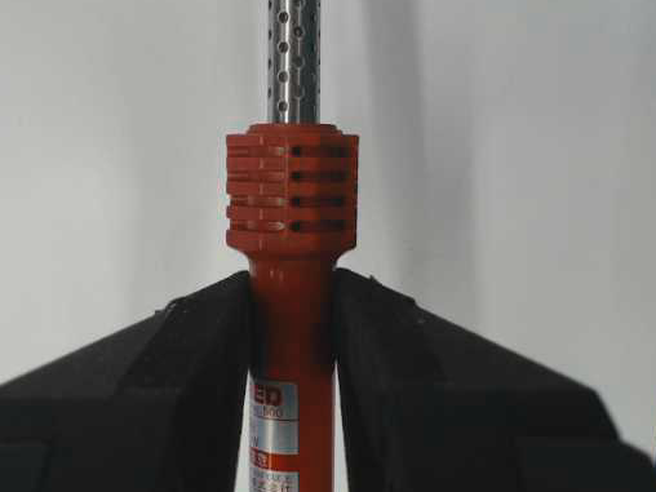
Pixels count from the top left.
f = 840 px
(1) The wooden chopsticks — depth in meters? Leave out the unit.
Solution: Wooden chopsticks not found.
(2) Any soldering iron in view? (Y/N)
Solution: Y.
